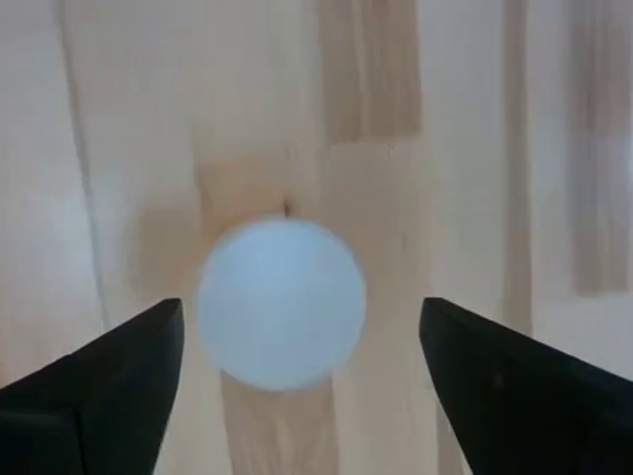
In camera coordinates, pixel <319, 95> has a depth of 179 millimetres.
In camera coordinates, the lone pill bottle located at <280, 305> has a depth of 120 millimetres.
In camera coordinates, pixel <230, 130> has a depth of 175 millimetres.
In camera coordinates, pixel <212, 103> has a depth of 173 millimetres.
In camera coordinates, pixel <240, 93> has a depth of 174 millimetres.
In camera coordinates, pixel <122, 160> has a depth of 169 millimetres.
